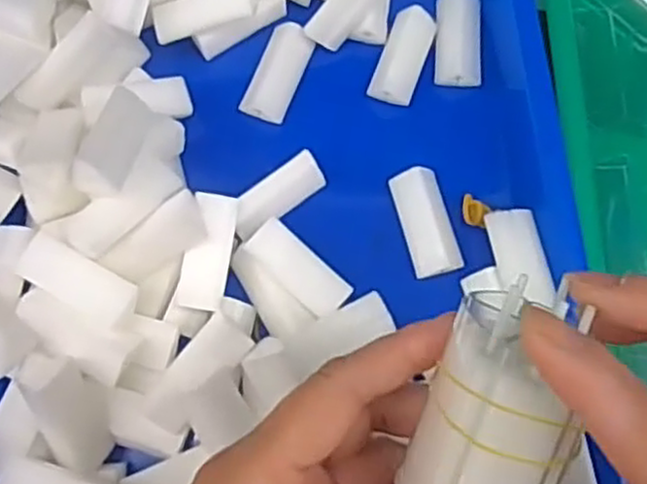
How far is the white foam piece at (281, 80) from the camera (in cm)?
33.9
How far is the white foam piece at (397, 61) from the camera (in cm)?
34.2
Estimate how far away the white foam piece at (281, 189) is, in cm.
31.8
